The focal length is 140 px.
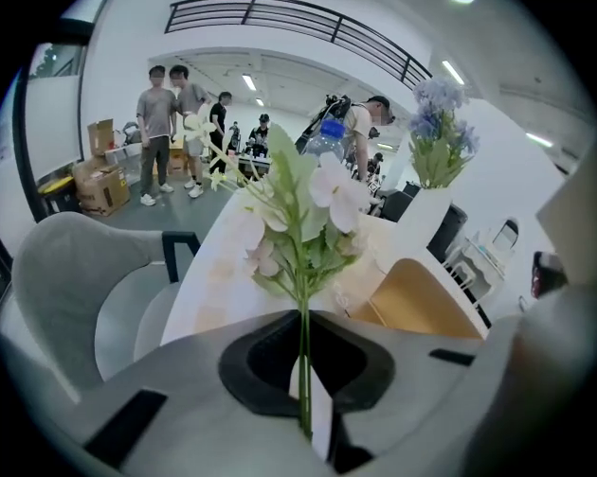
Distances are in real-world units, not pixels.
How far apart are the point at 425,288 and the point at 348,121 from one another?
1211mm

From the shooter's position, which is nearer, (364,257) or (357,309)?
(357,309)

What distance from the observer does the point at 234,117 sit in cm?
452.9

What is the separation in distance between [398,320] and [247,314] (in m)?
0.185

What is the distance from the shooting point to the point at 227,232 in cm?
24.0

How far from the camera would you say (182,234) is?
359mm

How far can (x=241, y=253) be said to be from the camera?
211 mm

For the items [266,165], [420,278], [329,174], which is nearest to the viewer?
[329,174]

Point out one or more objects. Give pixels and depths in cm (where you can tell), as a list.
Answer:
- blossoms (298, 204): 9.6 cm
- stem (302, 373)
- vase (421, 217): 19.7 cm

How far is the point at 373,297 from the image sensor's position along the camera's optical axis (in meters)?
0.186

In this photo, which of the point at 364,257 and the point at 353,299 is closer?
the point at 353,299

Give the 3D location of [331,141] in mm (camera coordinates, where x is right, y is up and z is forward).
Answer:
(50, 149, 191)

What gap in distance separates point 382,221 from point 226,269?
22.90 inches

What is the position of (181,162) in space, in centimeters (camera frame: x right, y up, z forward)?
(-295.5, 193.1, 276.2)

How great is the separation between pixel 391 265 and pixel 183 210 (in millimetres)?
2108

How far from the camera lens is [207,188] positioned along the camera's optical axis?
7.120ft

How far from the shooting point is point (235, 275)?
177mm

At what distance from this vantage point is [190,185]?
208.0 cm
